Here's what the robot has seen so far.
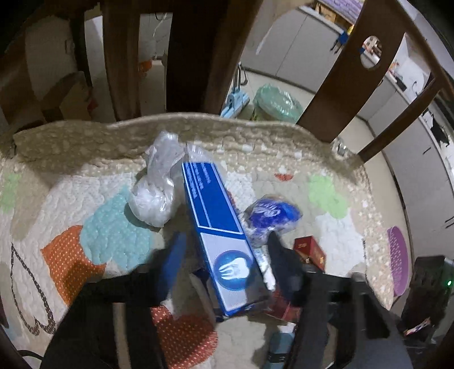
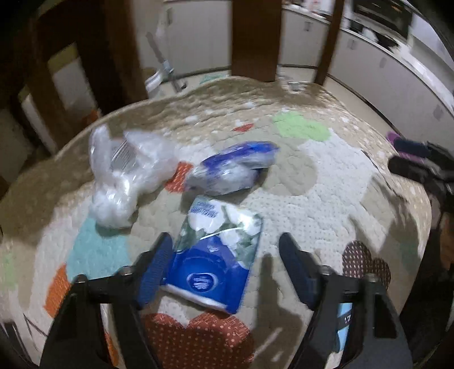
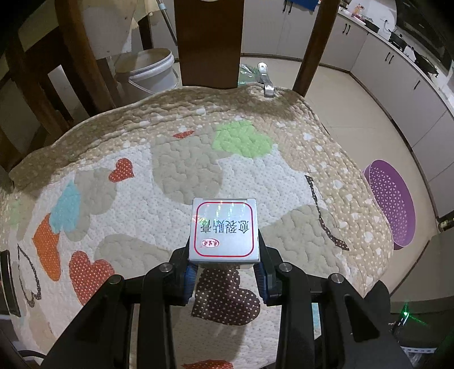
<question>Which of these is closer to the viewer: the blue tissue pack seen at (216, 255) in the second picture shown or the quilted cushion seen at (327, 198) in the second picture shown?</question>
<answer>blue tissue pack</answer>
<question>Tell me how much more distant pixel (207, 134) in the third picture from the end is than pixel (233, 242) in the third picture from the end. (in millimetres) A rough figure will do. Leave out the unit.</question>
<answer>97</answer>
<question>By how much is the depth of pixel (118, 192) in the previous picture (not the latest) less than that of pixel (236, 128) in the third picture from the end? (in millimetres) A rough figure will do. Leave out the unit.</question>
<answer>85</answer>
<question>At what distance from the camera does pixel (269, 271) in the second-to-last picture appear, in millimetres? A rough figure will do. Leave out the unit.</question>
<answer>127</answer>
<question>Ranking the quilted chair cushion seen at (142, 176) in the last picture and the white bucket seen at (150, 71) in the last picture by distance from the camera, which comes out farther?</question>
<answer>white bucket</answer>
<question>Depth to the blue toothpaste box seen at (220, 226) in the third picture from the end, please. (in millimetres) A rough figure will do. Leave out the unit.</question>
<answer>117</answer>
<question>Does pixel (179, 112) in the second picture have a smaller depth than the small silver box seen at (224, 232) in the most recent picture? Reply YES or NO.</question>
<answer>NO.</answer>
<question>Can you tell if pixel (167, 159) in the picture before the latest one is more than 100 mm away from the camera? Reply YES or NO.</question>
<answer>YES.</answer>
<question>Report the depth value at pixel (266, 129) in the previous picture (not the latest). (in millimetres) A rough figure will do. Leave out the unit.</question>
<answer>227</answer>
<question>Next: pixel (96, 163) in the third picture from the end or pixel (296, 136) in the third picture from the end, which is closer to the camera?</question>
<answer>pixel (96, 163) in the third picture from the end</answer>
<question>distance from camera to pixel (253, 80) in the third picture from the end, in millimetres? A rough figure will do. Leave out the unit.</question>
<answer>1166</answer>
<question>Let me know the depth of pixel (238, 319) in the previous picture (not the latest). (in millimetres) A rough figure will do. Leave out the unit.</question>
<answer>105</answer>
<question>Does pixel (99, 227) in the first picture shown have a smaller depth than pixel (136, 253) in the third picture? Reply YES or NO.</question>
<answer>YES.</answer>
